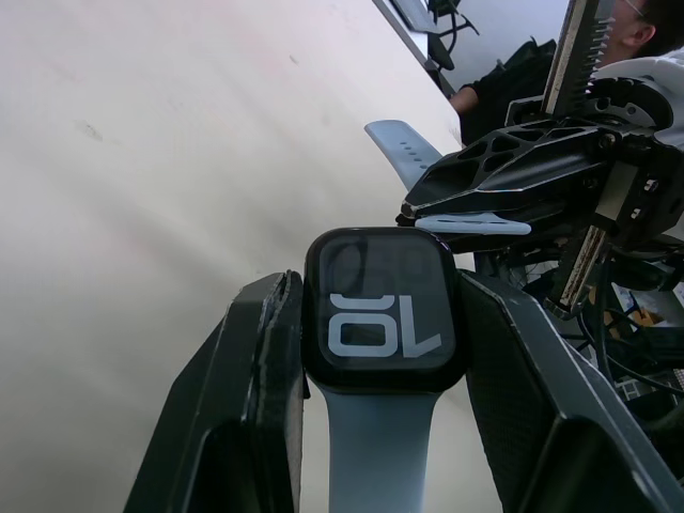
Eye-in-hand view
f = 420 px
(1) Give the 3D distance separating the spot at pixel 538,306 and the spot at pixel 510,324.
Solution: 0.01m.
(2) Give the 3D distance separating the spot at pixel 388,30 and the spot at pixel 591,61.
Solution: 0.43m.
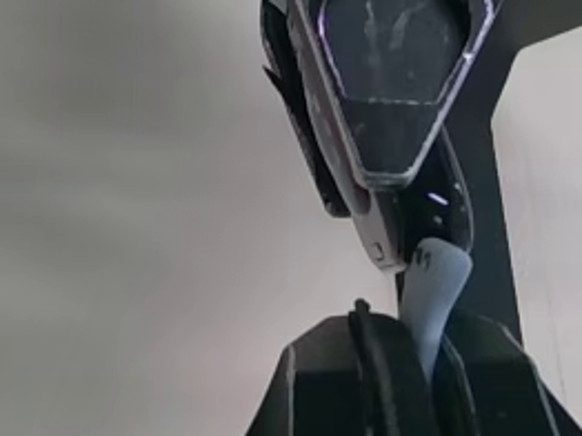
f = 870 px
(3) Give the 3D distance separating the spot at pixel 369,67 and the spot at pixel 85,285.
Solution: 0.10m.
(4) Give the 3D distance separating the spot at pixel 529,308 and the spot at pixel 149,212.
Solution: 0.15m.
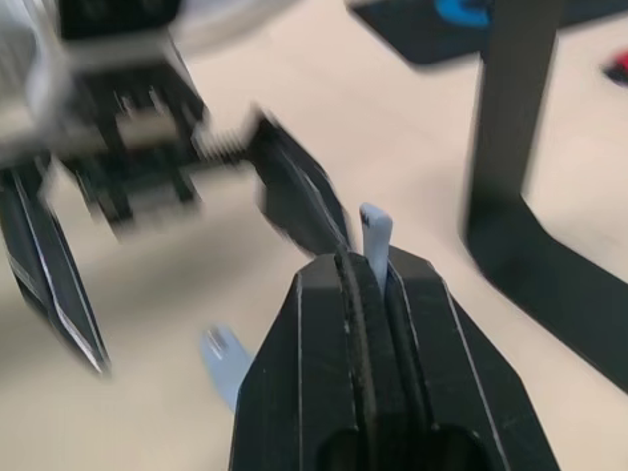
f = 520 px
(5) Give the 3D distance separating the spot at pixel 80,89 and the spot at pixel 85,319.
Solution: 0.08m.
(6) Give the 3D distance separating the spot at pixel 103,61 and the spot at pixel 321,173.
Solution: 0.08m.
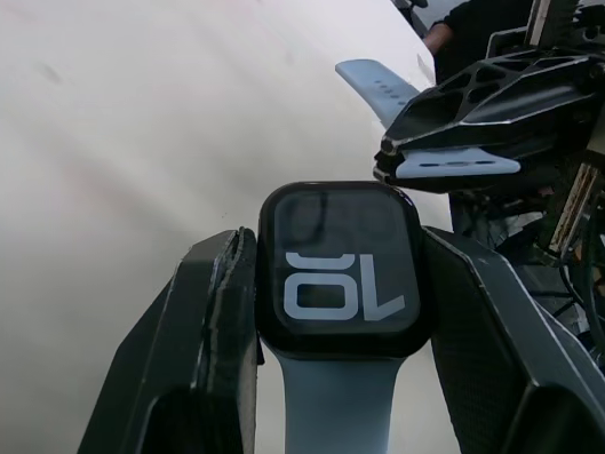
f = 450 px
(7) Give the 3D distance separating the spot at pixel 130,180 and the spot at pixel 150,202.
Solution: 0.01m.
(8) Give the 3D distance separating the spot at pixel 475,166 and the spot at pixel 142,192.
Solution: 0.11m.
